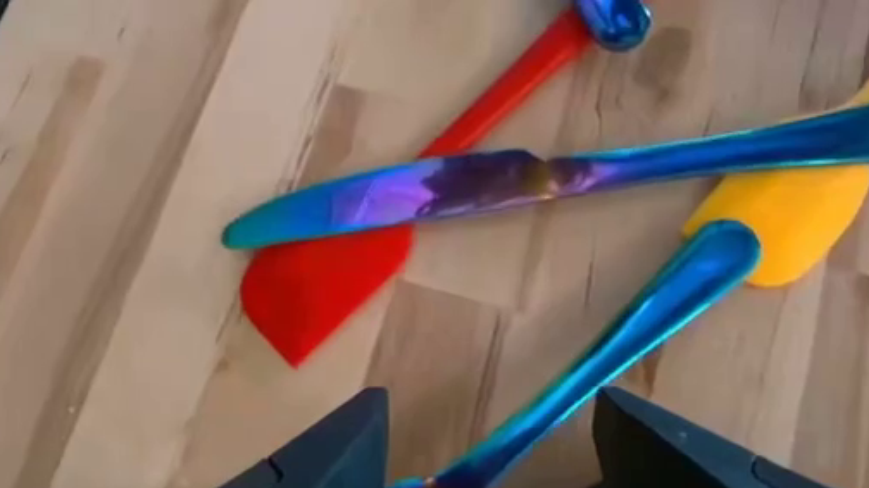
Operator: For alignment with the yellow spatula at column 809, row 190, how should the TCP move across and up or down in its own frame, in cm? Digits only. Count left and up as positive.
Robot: [-10.4, 3.0]
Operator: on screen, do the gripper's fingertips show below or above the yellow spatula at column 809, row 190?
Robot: Below
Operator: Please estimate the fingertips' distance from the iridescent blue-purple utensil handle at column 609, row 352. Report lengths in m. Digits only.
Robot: 0.070
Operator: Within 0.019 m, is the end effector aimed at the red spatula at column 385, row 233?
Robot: Nope
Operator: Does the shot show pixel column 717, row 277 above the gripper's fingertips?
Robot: Yep
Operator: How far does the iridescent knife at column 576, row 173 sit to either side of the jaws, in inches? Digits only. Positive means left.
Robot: -1.2
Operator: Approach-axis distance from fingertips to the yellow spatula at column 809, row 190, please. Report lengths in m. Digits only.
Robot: 0.083
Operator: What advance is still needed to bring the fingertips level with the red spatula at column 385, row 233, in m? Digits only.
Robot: 0.085
